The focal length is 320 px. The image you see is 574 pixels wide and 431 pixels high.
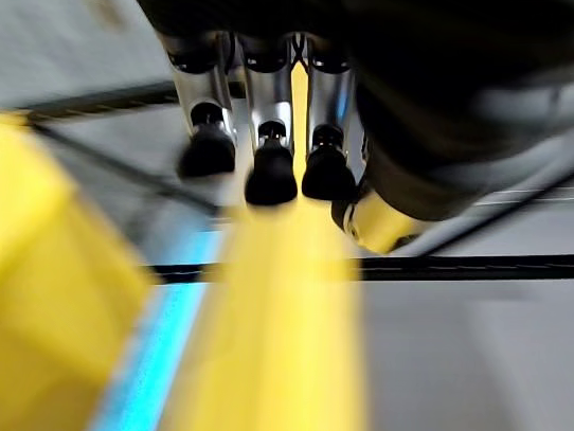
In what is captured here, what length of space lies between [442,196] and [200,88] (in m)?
0.09

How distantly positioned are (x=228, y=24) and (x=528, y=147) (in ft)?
0.25

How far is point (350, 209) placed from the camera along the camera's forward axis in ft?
0.43

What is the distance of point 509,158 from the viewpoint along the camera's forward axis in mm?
62

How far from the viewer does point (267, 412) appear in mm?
141

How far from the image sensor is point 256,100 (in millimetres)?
125

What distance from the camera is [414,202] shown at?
9.4 centimetres

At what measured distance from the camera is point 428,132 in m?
0.06

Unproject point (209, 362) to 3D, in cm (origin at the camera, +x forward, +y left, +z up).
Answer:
(15.8, 3.7, -7.1)

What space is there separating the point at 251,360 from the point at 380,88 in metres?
0.14

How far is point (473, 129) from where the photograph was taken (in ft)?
0.18

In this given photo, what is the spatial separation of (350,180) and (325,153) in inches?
0.64

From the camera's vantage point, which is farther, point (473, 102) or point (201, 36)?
point (201, 36)

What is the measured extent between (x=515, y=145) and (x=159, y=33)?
0.10 meters

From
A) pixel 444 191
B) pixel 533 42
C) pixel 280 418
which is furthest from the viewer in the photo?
pixel 280 418

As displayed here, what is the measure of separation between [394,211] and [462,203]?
2.6cm

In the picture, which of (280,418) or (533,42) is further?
(280,418)

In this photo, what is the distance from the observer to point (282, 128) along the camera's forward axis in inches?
5.10

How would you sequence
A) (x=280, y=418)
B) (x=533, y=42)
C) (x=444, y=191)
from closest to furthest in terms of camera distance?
(x=533, y=42)
(x=444, y=191)
(x=280, y=418)

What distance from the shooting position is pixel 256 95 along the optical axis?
0.12 meters

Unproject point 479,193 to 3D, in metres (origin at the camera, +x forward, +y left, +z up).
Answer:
(0.076, -0.048, 0.006)

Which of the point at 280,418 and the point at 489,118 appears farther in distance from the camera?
the point at 280,418

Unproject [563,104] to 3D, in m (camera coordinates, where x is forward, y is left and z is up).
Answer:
(0.050, -0.047, 0.019)
